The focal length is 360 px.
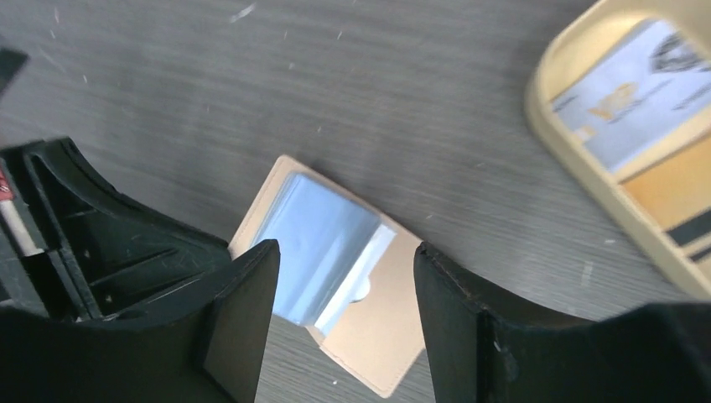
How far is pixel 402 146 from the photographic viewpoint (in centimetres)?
25.6

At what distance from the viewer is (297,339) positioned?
0.276 meters

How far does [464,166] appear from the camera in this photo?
24.6 cm

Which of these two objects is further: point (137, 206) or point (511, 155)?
point (511, 155)

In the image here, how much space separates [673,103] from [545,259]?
0.385 ft

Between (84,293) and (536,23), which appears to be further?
(536,23)

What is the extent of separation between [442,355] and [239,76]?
25.7cm

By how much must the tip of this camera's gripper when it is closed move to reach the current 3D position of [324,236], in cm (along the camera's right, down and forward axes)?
(-1.5, 0.2, 9.6)

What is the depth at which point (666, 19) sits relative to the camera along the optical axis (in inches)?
8.26

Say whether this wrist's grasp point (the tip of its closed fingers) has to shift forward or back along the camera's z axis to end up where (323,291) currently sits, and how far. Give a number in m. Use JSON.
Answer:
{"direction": "forward", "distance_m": 0.104}

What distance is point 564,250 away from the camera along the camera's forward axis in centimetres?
23.3

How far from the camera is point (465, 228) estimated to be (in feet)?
0.810

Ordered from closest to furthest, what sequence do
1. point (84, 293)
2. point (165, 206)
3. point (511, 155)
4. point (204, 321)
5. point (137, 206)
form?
1. point (204, 321)
2. point (84, 293)
3. point (137, 206)
4. point (511, 155)
5. point (165, 206)

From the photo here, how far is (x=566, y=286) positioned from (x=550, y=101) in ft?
0.391

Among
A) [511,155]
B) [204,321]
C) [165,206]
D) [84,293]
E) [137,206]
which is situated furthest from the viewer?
[165,206]

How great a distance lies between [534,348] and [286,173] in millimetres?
206

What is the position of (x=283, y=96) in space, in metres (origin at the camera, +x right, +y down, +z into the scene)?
(-0.051, -0.084, 0.275)

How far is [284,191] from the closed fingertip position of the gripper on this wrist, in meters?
0.103

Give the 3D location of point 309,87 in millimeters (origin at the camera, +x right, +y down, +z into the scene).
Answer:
(-31, -88, 271)

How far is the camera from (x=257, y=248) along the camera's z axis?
132mm

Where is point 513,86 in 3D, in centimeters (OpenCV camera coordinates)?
(10.8, -7.9, 23.9)

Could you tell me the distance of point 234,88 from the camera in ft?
0.935

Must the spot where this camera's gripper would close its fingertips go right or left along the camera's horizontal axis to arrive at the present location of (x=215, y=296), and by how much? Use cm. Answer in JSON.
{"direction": "left", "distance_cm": 2.9}

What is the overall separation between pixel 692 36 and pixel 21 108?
52.0 centimetres

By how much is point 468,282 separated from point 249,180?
0.220m

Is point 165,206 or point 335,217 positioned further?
point 165,206

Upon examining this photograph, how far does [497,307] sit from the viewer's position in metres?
0.079
